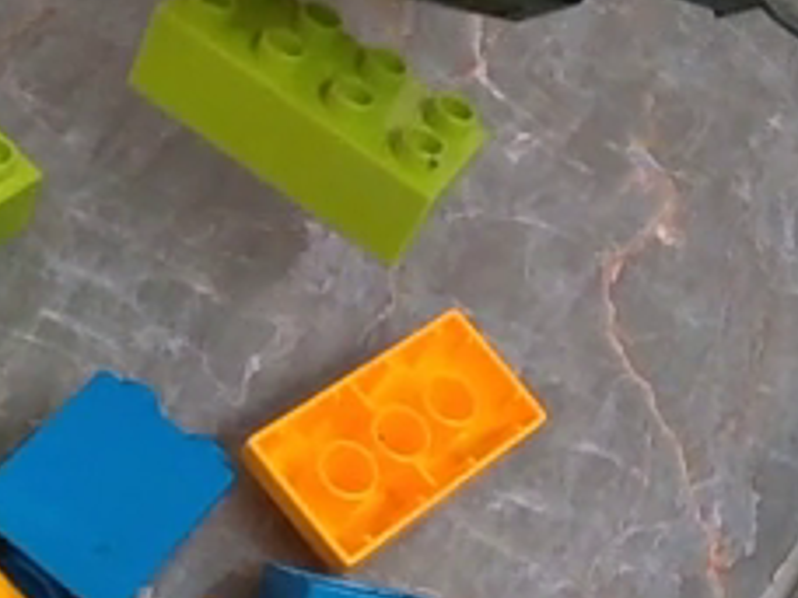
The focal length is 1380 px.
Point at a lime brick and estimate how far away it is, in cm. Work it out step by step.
Position in the image: (309, 103)
Endpoints: (158, 5), (441, 191)
Size in pixels = sqrt((441 - 158)**2 + (191 - 5)**2) = 339 px
Physical size ~ 6.2 cm
Distance from the camera = focal length * physical size / size in pixels = 1380 * 6.2 / 339 = 25.2 cm
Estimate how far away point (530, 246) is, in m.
0.350
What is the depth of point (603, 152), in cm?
37.7
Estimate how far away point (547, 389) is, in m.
0.331
